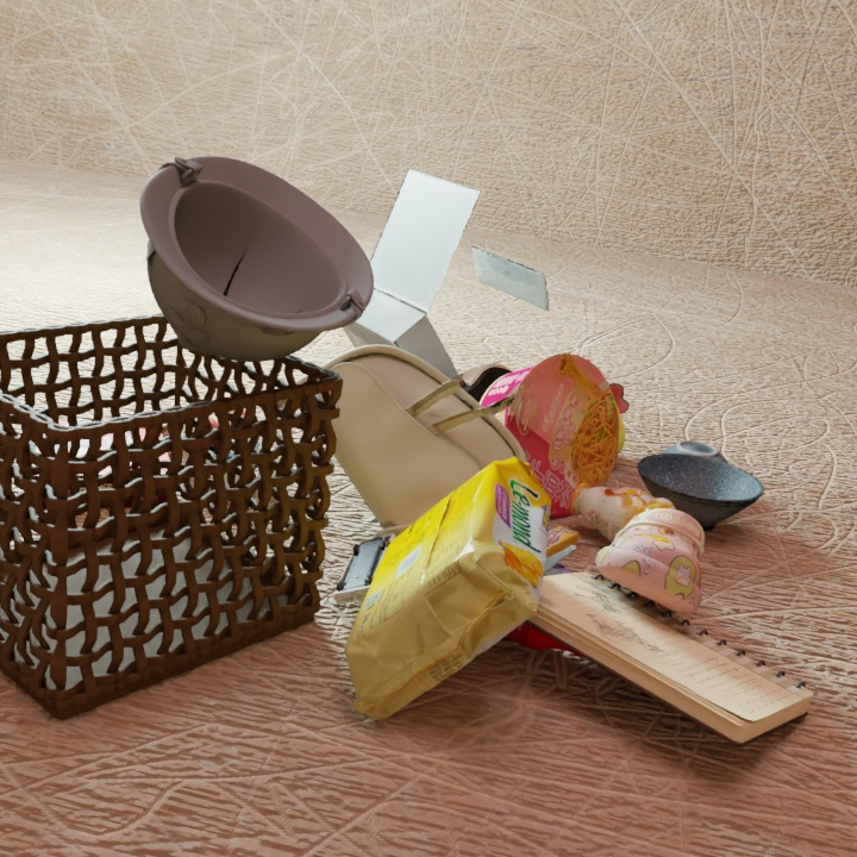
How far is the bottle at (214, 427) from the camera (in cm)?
124.4
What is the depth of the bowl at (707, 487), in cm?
120.8
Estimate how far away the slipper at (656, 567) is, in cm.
97.0
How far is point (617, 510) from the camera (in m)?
1.100
